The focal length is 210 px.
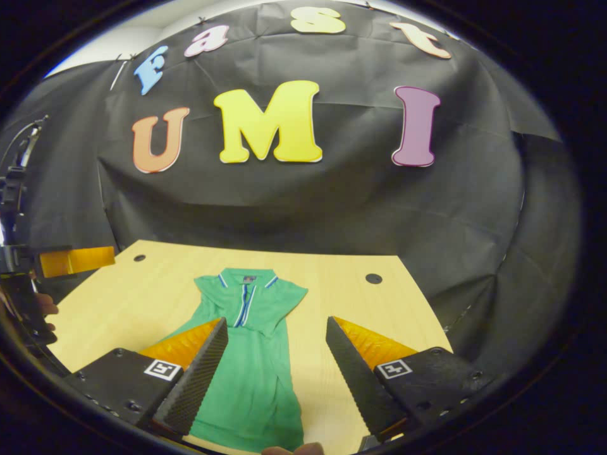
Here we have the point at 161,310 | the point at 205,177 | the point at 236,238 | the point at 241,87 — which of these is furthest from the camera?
the point at 236,238

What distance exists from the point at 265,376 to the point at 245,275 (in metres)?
0.35

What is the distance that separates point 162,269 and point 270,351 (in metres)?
0.48

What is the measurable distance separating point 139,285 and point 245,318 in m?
0.37

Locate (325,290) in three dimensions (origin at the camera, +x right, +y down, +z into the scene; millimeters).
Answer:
(65, 194, 530)

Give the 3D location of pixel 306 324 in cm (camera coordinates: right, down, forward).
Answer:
(1.5, 24.7, 40.9)

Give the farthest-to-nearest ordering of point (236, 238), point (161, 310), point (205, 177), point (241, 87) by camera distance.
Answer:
point (236, 238)
point (205, 177)
point (241, 87)
point (161, 310)

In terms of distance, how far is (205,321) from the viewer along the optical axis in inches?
14.26

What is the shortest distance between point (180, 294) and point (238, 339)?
0.776 ft

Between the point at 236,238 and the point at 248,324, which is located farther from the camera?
the point at 236,238

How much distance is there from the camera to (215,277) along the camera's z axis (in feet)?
1.77

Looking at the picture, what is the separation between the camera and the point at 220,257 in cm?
65.6

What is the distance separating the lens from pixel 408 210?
2.081ft

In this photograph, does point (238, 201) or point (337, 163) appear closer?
point (337, 163)

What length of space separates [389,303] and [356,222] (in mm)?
331

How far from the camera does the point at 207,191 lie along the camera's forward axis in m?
0.67

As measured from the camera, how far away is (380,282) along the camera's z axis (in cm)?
56.5

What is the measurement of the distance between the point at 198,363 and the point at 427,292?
77.7 cm

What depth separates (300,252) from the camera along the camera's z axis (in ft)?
2.53

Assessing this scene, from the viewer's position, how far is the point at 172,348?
3.07 inches

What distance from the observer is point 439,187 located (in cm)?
56.0

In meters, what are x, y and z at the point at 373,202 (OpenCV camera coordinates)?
(0.235, -0.094, 0.645)
